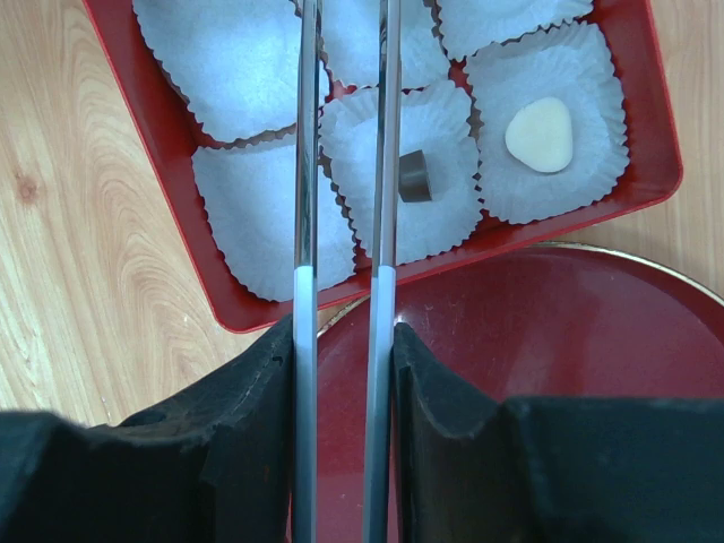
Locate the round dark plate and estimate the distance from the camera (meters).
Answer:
(593, 362), 0.265 meters

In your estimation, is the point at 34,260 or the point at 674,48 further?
the point at 34,260

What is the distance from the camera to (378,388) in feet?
0.374

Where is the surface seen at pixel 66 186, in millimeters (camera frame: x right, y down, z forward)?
(-160, -46, 261)

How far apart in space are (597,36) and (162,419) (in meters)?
0.232

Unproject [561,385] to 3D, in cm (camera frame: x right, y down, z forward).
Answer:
(11.1, 6.3, 26.9)

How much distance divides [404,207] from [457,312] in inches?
2.56

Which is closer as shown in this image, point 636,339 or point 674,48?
point 674,48

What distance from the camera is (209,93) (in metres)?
0.226

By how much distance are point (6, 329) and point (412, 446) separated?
0.285 meters

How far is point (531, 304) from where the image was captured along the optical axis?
259 mm

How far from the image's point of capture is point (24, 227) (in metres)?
0.267

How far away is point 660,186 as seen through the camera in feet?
0.642

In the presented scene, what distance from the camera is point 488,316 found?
261mm

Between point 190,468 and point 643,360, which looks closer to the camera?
point 190,468

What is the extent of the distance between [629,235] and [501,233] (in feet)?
0.245

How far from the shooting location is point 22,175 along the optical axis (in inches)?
10.26

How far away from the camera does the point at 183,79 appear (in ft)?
0.732
